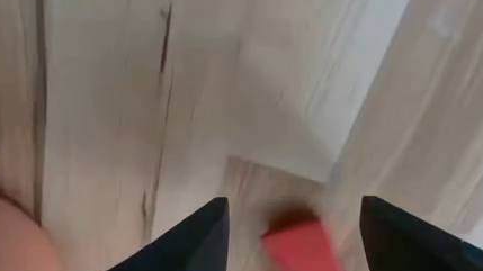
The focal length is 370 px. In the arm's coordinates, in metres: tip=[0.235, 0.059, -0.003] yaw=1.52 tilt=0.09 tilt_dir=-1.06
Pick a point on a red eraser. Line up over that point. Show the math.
Red eraser: pixel (309, 270)
Going straight down, the gripper lands at: (299, 195)
Error right in the picture ≈ 0.004 m
Error up in the picture ≈ -0.027 m
Picture right, in the arm's axes = (cos(yaw), sin(yaw)) = (cos(1.52), sin(1.52)) = (0.051, 0.999)
Picture up, in the arm's axes = (-sin(yaw), cos(yaw)) = (-0.999, 0.051)
Move = error right × picture right + error up × picture up = 0.004 × (0.051, 0.999) + (-0.027) × (-0.999, 0.051) = (0.027, 0.003) m
Target = tip + move = (0.235, 0.059) + (0.027, 0.003) = (0.262, 0.062) m
Length of the move = √(0.027² + 0.003²) = 0.027 m
Lined up already (within 0.02 m)? 0.027 ≥ 0.02, so no
